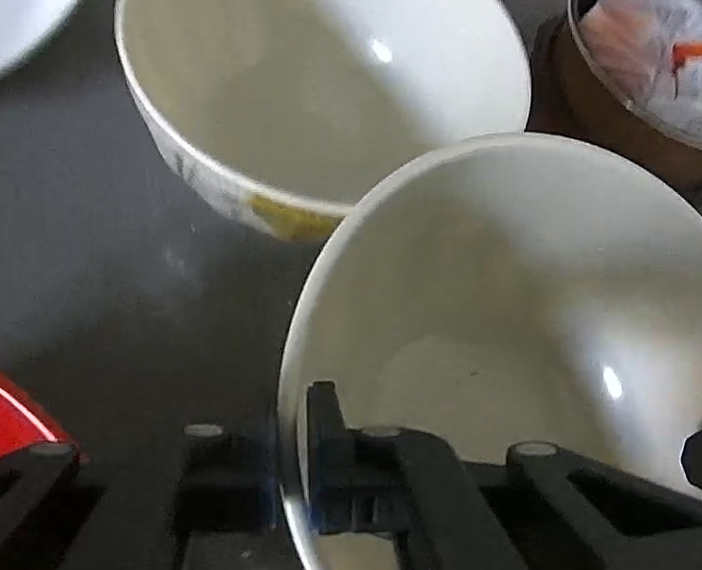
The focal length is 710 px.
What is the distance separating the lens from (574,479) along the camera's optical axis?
3.58 inches

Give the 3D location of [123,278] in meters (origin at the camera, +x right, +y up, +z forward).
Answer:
(-0.088, 0.002, 0.264)

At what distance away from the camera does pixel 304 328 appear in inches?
5.52

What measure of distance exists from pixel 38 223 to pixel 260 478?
203 mm

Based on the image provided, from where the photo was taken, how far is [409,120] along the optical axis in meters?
0.306

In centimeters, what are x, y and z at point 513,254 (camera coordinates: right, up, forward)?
(4.9, 0.9, 20.7)

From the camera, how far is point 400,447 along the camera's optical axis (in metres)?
0.102

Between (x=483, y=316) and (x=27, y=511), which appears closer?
(x=27, y=511)

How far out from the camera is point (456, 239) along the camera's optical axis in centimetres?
19.6

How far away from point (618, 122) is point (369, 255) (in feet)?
1.628

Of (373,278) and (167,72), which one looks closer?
(373,278)

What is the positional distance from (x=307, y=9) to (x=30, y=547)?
27.5cm

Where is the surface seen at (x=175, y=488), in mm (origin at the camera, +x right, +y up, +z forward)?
(-21, -25, 83)

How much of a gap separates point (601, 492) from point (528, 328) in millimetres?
137

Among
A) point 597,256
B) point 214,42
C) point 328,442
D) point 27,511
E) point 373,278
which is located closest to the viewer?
point 27,511

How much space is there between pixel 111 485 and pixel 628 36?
659 mm

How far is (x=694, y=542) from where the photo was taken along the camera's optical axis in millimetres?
69

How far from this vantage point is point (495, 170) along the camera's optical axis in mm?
183

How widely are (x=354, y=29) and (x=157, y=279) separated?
0.143m

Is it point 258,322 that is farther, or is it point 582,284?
point 258,322

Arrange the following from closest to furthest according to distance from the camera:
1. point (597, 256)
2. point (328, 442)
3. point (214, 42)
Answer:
point (328, 442)
point (597, 256)
point (214, 42)

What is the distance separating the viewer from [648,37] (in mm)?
606

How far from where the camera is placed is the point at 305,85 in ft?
1.032
